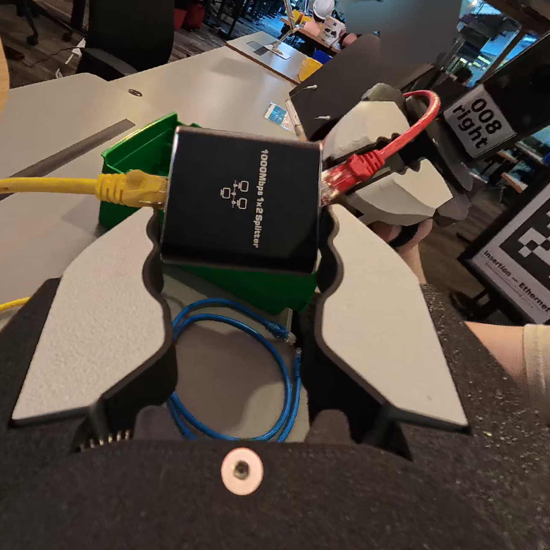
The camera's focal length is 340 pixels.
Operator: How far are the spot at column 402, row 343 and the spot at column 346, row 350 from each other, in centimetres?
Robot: ~1.3 cm
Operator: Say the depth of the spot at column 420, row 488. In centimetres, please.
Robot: ~5.4 cm
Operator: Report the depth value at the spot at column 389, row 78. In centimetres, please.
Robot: ~73.7 cm
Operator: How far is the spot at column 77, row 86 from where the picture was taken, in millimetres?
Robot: ~613 mm
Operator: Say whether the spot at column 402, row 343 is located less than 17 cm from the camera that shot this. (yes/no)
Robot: Yes
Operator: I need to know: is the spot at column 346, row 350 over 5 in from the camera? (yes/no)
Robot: No
